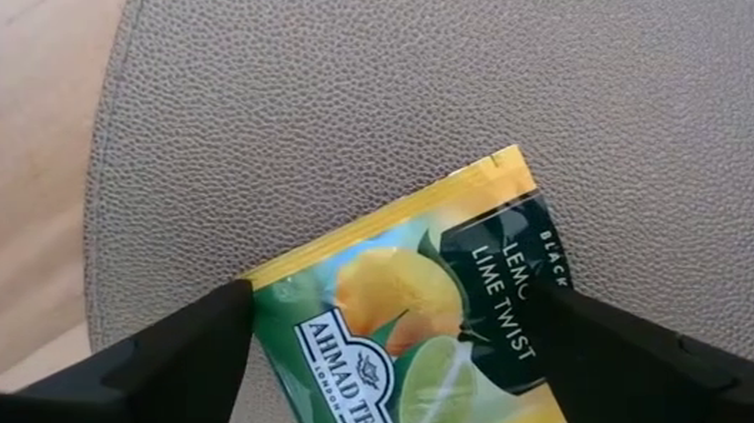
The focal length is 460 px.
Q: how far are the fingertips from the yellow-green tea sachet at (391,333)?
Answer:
About 0.7 centimetres from the yellow-green tea sachet at (391,333).
